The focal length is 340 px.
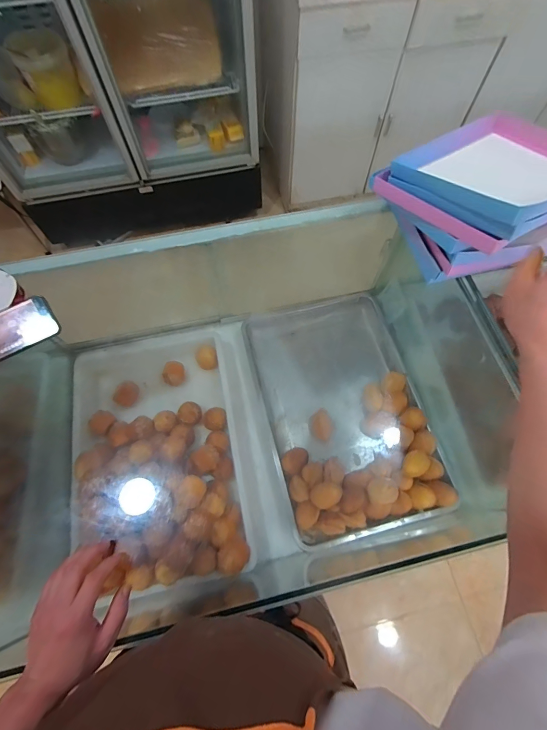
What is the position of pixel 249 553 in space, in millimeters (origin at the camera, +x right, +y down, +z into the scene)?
(-48, 384, 694)

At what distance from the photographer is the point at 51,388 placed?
854 mm

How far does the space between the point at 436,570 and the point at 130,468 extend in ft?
3.87

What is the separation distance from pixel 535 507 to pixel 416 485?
19.96 inches

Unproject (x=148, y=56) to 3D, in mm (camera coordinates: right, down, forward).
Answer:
(-506, -1252, 1382)

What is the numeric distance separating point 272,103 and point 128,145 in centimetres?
79.0

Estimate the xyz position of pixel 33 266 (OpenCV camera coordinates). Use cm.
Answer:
(-44.8, -18.5, 63.7)

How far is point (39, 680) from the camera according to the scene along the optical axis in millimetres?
366

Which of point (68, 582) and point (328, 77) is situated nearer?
point (68, 582)

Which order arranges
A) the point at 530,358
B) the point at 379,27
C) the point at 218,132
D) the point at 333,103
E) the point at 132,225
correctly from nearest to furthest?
the point at 530,358 → the point at 379,27 → the point at 333,103 → the point at 218,132 → the point at 132,225

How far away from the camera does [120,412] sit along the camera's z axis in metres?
0.85

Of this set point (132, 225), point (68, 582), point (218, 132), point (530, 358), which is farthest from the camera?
point (132, 225)

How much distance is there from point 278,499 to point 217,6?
182.9cm

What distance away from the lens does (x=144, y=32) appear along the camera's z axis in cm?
132.8

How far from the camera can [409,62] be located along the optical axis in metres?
1.42

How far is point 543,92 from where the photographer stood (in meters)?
1.67

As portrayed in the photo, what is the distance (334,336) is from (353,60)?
1.21m

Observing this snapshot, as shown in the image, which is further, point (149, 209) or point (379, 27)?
point (149, 209)

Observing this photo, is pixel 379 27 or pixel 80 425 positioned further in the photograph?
pixel 379 27

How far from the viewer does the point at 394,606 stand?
1294 mm

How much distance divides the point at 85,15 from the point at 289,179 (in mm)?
991

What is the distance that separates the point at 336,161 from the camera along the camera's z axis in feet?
5.67

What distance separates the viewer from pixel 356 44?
131.8 centimetres
